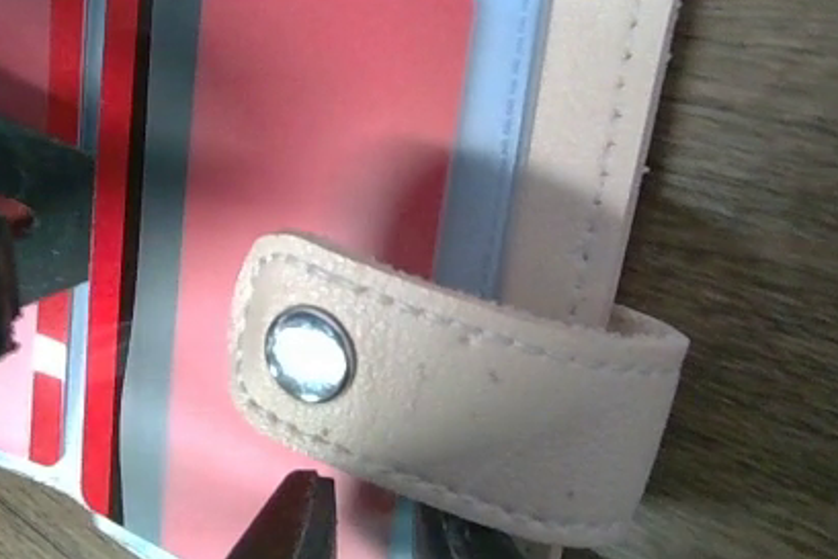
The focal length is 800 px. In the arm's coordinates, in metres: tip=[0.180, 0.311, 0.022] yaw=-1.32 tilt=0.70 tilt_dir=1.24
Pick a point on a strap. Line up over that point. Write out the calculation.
Strap: pixel (505, 416)
Going straight down, the gripper lands at: (377, 518)
Error right in the image: about 0.021 m
Error up in the image: about 0.019 m
Image right, in the arm's axes = (cos(yaw), sin(yaw)) = (cos(-1.32), sin(-1.32)) = (0.248, -0.969)
Image up, in the arm's axes = (-sin(yaw), cos(yaw)) = (0.969, 0.248)
Move = error right * image right + error up * image up = 0.021 * (0.248, -0.969) + 0.019 * (0.969, 0.248) = (0.024, -0.016) m
New position = tip + move = (0.180, 0.311) + (0.024, -0.016) = (0.204, 0.295) m
Length of the move = sqrt(0.024^2 + (-0.016)^2) = 0.029 m
Already lined up (within 0.02 m)? 0.029 >= 0.02, so no
